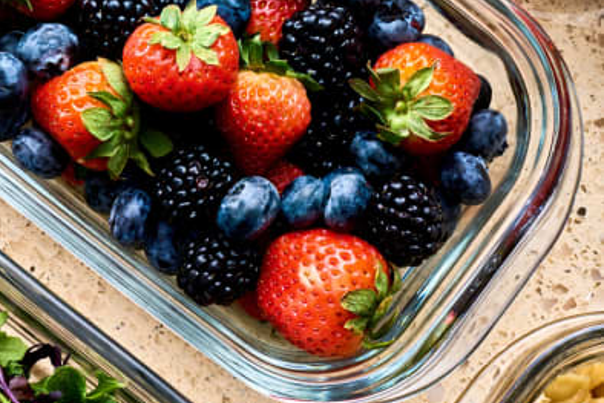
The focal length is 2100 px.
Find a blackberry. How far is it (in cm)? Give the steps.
Position in the image: (405, 221)
Edge pixels: (399, 176), (411, 264)
Size in pixels = sqrt((411 - 399)**2 + (264 - 176)**2) = 89 px
Actual size ~ 2.3 cm
Distance = focal length * actual size / size in pixels = 2100 * 2.3 / 89 = 54.3 cm
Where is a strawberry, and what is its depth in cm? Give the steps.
Position in the image: (325, 291)
Edge pixels: (264, 256), (380, 324)
Size in pixels = sqrt((380 - 264)**2 + (324 - 256)**2) = 134 px
Actual size ~ 3.5 cm
Distance = focal length * actual size / size in pixels = 2100 * 3.5 / 134 = 54.9 cm
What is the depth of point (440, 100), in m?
0.548
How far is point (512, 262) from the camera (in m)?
0.574
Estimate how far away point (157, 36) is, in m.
0.537
